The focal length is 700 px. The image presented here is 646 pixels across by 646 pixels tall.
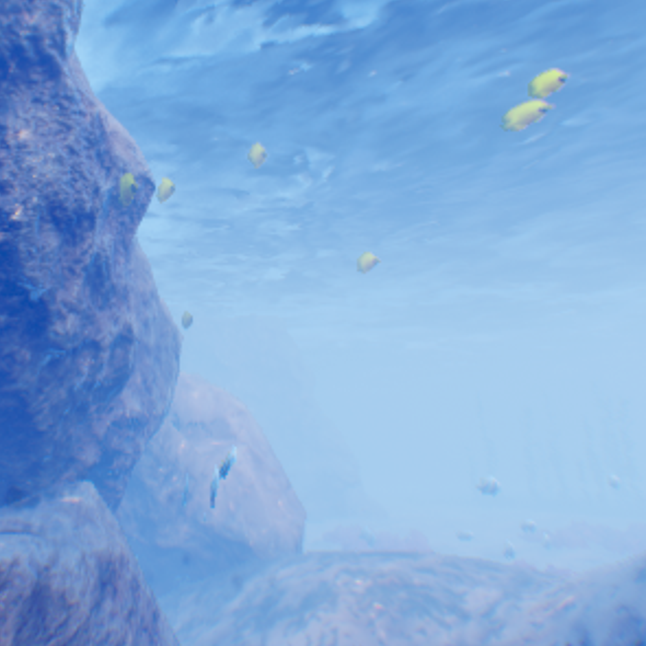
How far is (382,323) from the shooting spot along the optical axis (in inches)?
2238

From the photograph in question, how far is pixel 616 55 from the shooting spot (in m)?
17.6

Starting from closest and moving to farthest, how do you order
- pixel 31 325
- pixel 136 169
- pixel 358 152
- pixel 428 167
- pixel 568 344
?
pixel 31 325, pixel 136 169, pixel 358 152, pixel 428 167, pixel 568 344

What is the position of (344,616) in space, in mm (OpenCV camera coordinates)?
(177, 4593, 12783)

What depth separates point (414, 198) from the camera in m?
27.1

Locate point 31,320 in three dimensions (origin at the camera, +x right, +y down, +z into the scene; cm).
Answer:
(-383, -2, 881)

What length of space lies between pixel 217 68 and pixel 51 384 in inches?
372

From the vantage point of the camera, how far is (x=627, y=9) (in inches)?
615

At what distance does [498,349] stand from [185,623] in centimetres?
6579

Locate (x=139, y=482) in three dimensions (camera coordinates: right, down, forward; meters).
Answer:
(-4.56, 3.78, 17.48)

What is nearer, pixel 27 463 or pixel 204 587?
pixel 27 463

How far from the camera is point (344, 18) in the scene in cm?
1446

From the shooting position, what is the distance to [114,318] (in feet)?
34.2

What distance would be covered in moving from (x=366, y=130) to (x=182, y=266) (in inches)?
660

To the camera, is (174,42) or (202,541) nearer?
(174,42)

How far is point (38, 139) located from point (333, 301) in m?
38.7

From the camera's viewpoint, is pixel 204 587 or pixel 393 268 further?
pixel 393 268

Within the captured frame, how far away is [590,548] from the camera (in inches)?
1291

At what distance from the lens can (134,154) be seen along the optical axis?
36.6ft

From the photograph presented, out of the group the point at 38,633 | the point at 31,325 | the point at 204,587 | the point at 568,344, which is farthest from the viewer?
the point at 568,344

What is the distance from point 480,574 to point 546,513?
34162 millimetres

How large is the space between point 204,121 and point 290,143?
3.11 meters

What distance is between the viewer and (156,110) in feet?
57.9
